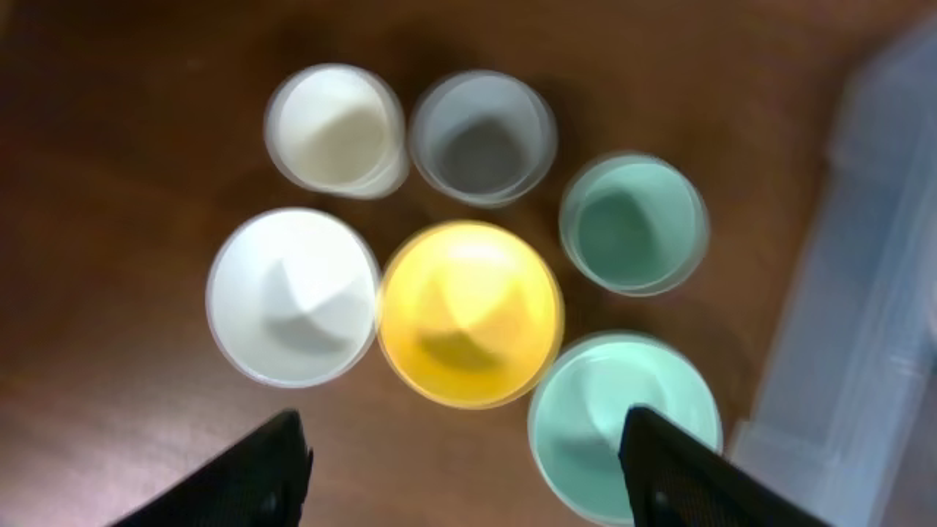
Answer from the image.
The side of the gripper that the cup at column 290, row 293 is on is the left.
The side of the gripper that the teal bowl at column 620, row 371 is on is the right.
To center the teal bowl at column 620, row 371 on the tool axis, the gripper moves 11.1 cm right and 15.2 cm down.
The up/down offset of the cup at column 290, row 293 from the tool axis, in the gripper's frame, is 11.0 cm down.
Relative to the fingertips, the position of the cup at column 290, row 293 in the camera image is higher.
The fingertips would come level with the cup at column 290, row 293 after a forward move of 25.0 cm.
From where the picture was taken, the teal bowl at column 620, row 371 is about 35.0 cm away.
